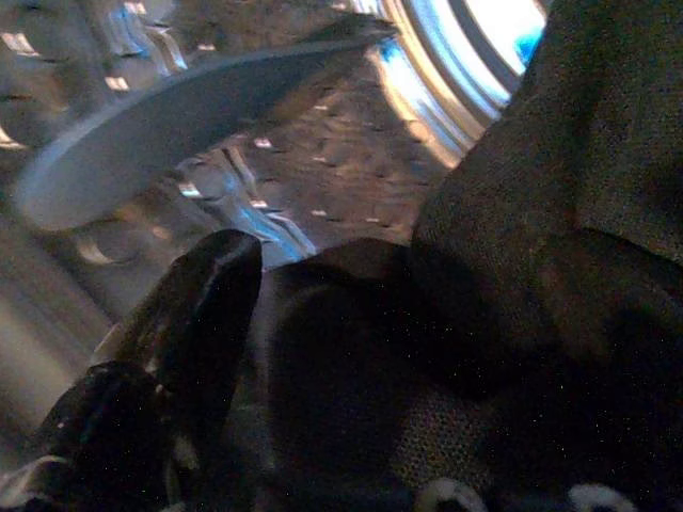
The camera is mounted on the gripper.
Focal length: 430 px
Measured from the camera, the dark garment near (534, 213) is 10.0 centimetres away.
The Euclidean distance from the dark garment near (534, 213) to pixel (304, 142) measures 31.0 centimetres.
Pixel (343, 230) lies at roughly 40.8 centimetres from the camera.
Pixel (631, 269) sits 7.7 centimetres from the camera.
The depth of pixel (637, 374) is 7.1 centimetres.
